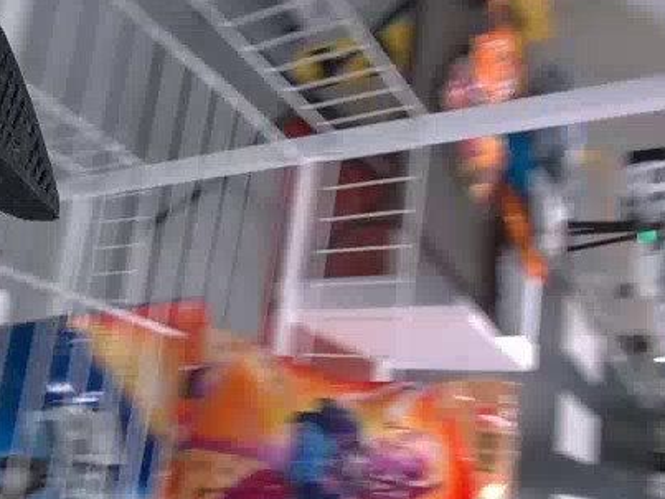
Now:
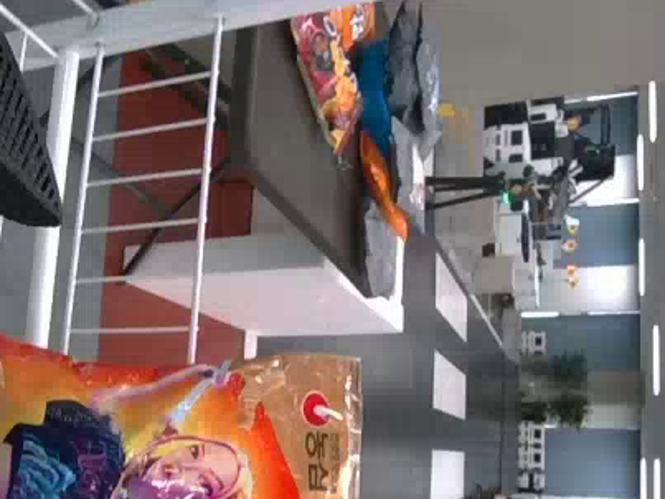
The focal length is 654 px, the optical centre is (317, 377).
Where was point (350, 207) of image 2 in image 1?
[489, 252]
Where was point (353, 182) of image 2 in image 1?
[493, 230]
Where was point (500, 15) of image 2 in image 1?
[644, 68]
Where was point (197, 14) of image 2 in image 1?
[405, 136]
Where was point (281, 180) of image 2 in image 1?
[429, 230]
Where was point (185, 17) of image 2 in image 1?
[396, 138]
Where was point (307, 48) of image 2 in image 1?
hidden
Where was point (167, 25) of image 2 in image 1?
[382, 143]
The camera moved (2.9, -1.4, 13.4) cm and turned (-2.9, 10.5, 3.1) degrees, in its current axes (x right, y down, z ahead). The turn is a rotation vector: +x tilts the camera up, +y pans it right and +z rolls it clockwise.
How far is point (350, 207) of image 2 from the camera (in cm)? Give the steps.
In image 1: (489, 252)
Lens distortion: small
With the camera's turn undone = (489, 252) rotated by (2.9, -10.5, -3.1) degrees = (359, 216)
Disparity in x = 359 − 350 = 9 px, too small to triangulate
Depth ≈ 137.5 cm
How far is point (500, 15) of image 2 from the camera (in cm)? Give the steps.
In image 1: (644, 68)
Lens distortion: small
With the camera's turn undone = (644, 68) rotated by (2.9, -10.5, -3.1) degrees = (495, 36)
Disparity in y = 36 − 15 = 21 px
Pixels from centre = 36 − 377 = -341 px
Depth = (focal length × move down − pixels from centre × move ahead) ÷ disparity = (654 × (-1.4) − (-341) × 13.4) ÷ 21 = (-915.6 − (-4569.4)) ÷ 21 = 3653.8 ÷ 21 = 174.0 cm
